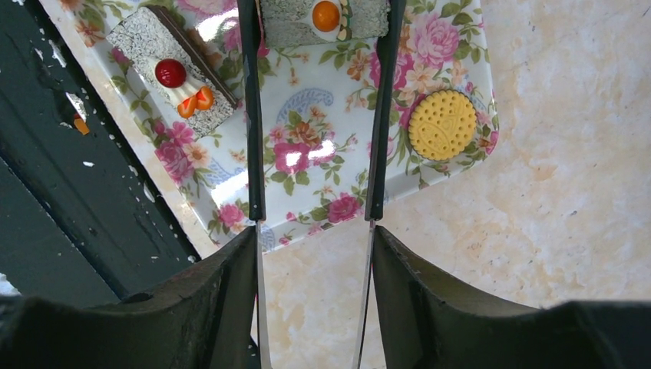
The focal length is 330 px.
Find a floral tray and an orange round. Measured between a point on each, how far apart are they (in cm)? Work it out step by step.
Floral tray: pixel (319, 78), depth ≈ 20.9 cm
Orange round: pixel (324, 24), depth ≈ 15.7 cm
Offset in the image plane ≈ 0.9 cm
Depth offset = 20.9 − 15.7 = 5.2 cm
Straight-line distance = √(offset in the image plane² + depth offset²) = √(0.9² + 5.2²) = 5.3 cm
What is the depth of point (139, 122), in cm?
19.0
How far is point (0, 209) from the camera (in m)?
0.206
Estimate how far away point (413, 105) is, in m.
0.226
